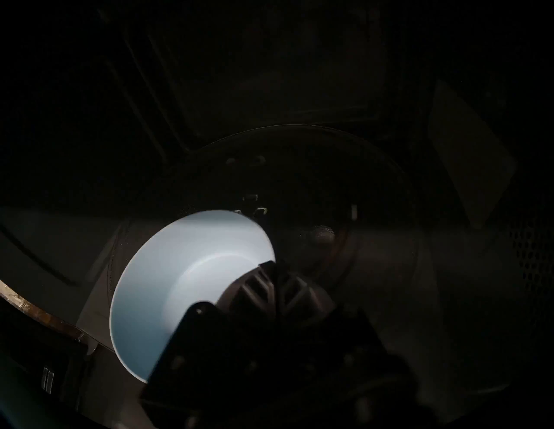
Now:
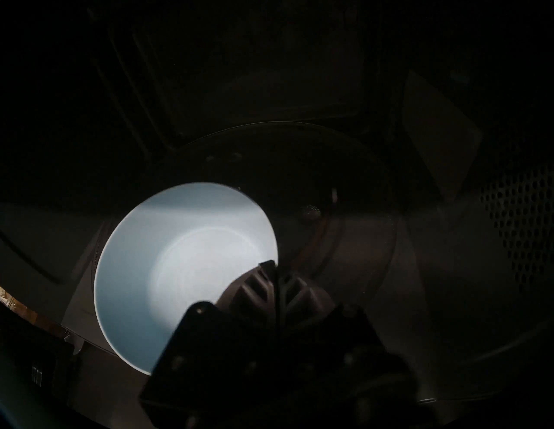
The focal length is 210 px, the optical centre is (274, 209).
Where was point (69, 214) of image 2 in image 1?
[85, 217]
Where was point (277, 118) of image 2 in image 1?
[295, 121]
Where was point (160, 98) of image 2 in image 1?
[177, 99]
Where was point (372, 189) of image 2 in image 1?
[394, 202]
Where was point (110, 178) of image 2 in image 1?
[127, 181]
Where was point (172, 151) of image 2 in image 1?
[188, 153]
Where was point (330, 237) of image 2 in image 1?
[348, 253]
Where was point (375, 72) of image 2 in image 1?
[399, 76]
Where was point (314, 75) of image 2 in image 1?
[335, 77]
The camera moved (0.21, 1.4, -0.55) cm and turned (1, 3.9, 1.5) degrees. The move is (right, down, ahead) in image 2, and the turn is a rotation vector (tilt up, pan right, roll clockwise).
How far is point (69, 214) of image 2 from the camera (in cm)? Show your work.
Same point in image 1: (85, 217)
Lens distortion: too large to triangulate
Depth by eye: about 20.3 cm
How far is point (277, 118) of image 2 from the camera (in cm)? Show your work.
Same point in image 1: (295, 121)
Lens distortion: small
Without the rotation = (295, 121) rotated by (-1, -3.9, -1.5) degrees = (278, 125)
Parallax in y = 125 - 118 = 7 px, too small to triangulate
Depth by eye: about 33.9 cm
